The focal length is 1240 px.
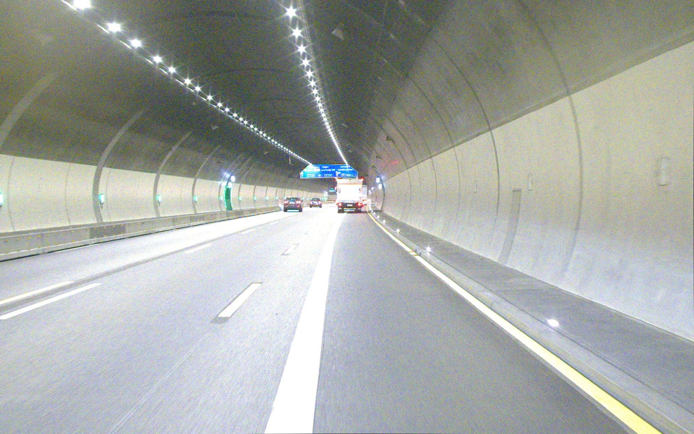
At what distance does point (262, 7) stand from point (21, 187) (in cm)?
1309

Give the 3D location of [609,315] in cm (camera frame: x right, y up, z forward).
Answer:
(322, -124, 1504)

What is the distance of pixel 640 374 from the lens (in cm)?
1030

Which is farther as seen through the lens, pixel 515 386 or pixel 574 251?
pixel 574 251

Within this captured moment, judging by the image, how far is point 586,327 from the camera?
45.5 ft

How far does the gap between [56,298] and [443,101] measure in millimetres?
22449

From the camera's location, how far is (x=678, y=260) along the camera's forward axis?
13563 mm

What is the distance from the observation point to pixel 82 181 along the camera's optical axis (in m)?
59.9

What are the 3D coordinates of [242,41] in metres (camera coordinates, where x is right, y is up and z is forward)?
(-4.45, 7.39, 53.83)

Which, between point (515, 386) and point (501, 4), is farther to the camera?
point (501, 4)

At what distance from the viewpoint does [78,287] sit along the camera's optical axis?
776 inches

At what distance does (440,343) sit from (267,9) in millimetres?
31842

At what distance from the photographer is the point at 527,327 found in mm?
14658

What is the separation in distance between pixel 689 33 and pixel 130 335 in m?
6.66

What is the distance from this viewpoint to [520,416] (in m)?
8.66

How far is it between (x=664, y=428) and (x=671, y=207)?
6.53 metres

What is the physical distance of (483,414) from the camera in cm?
874

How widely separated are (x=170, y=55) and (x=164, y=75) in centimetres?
558

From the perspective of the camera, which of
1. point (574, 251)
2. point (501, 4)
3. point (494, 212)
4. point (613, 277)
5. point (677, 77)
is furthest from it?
point (494, 212)

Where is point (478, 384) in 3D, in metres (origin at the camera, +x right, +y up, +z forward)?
(1.10, -1.40, 10.15)

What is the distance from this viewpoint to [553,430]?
8195mm

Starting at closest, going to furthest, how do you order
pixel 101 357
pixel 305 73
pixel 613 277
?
pixel 101 357 < pixel 613 277 < pixel 305 73
